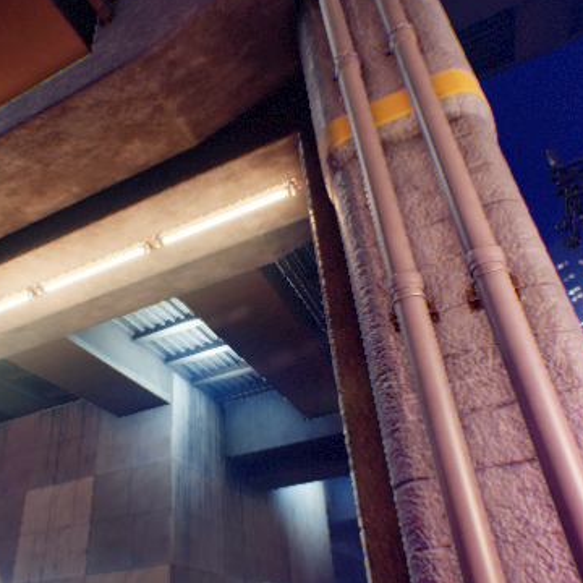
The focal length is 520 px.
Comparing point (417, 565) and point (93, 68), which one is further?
point (93, 68)

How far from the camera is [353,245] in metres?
4.58

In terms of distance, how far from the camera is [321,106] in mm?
5533

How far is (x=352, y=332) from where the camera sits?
5.01 meters

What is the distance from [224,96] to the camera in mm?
7245

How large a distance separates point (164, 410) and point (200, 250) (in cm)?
952

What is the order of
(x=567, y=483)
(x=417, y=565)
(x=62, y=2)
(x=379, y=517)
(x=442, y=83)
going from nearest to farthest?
(x=567, y=483), (x=417, y=565), (x=379, y=517), (x=442, y=83), (x=62, y=2)

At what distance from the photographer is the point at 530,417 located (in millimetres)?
2978

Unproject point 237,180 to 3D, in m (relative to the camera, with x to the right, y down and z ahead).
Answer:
(-0.80, -1.51, 7.38)

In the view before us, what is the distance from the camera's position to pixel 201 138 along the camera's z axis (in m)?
7.54

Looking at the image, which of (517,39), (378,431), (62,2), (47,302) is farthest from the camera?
(517,39)

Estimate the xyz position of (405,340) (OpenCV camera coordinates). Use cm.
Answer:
(74, 35, 352)

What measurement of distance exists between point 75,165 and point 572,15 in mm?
28254

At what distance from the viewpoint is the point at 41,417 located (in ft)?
60.1

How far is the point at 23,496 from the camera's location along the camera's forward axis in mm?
16646

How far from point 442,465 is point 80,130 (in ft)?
21.2

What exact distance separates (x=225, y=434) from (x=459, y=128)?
1649 cm

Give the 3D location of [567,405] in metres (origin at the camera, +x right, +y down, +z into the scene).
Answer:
(1.65, 0.71, 3.27)

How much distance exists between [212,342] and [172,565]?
22.0 ft

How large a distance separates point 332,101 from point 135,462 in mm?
13719

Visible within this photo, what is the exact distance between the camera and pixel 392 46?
5.15 metres

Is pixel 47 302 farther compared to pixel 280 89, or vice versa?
pixel 47 302

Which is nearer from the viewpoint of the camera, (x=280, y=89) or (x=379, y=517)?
(x=379, y=517)
